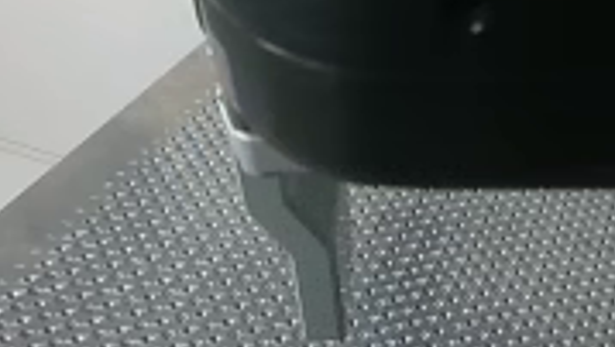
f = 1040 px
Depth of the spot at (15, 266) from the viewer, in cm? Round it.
77 centimetres.
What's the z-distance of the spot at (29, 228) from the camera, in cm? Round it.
Maybe 81 centimetres.
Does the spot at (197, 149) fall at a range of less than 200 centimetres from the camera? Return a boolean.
true
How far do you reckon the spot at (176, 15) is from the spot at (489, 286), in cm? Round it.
Estimated: 112 centimetres.
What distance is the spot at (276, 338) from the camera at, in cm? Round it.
73 centimetres from the camera.
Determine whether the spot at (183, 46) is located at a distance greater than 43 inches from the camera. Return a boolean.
true
